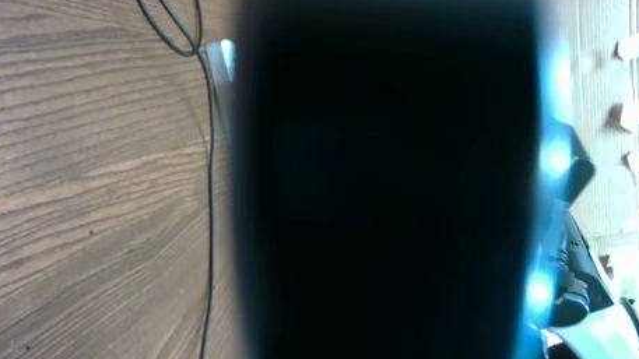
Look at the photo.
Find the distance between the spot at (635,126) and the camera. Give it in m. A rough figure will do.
0.93 meters.
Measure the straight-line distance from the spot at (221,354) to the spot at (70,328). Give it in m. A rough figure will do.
0.23 meters.
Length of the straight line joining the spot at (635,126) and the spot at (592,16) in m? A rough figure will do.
0.26 meters.
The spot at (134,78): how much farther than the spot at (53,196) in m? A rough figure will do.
0.12 meters.
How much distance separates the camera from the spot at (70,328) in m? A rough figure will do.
0.33 meters.
